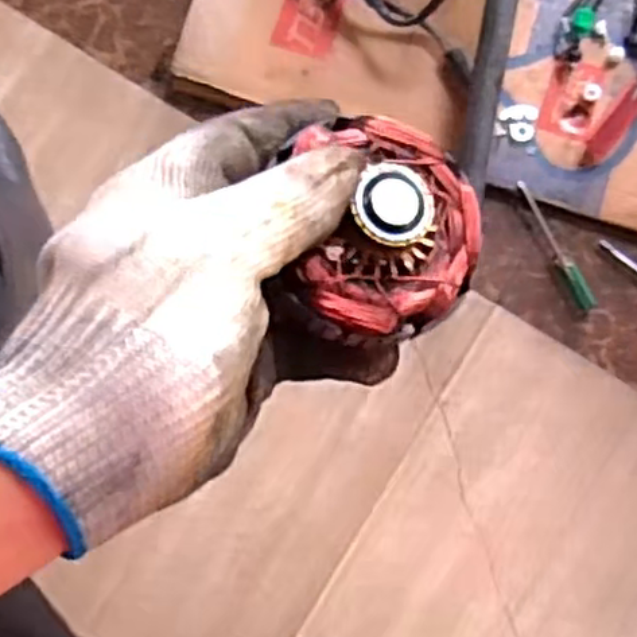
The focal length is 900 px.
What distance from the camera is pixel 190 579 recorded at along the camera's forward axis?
0.741 m

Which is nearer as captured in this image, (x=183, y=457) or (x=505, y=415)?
(x=183, y=457)

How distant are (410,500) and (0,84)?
0.475 m

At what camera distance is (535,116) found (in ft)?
2.393

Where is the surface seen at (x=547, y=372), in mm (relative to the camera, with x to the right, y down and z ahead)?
(189, 45, 725)

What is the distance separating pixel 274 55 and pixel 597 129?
10.62 inches

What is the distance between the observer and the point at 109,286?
248 millimetres

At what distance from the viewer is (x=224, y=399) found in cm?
25.5

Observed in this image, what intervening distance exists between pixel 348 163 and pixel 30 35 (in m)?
0.602

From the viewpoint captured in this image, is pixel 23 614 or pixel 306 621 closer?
pixel 23 614

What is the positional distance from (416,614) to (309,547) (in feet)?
0.342

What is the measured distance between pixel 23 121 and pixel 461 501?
18.61 inches

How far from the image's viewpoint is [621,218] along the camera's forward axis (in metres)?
0.717

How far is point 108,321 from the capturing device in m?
0.244

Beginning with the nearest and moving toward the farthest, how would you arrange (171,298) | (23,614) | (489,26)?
1. (171,298)
2. (23,614)
3. (489,26)

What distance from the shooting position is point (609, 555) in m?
0.716

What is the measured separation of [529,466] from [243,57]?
0.407m

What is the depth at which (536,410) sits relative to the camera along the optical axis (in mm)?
725

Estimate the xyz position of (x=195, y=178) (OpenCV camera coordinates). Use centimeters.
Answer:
(-3.6, -4.3, 28.9)

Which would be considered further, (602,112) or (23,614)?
(602,112)

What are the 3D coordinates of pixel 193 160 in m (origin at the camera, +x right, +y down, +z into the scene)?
(-0.037, -0.048, 0.290)

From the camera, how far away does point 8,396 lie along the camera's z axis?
0.244 meters

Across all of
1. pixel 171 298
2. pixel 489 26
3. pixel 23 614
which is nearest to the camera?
pixel 171 298
